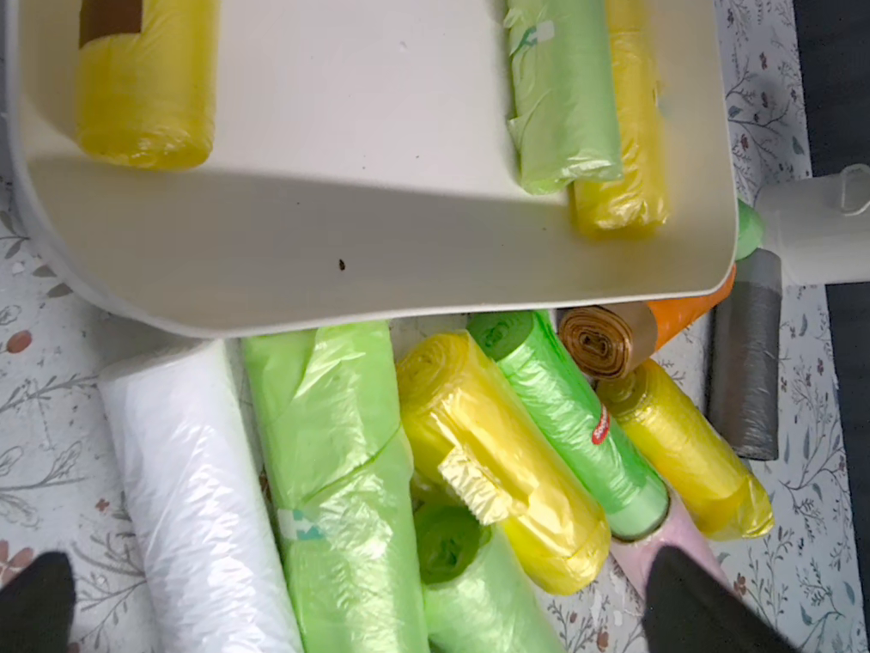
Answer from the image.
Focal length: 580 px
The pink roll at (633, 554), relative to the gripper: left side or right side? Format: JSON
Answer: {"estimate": "right"}
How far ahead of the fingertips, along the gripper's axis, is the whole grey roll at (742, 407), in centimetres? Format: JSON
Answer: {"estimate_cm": 25.7}
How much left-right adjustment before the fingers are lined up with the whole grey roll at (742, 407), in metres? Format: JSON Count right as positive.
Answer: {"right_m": 0.276}
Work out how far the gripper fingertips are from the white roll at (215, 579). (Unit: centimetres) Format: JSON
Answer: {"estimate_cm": 10.1}
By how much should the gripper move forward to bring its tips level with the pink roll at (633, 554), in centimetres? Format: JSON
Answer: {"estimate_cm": 15.2}
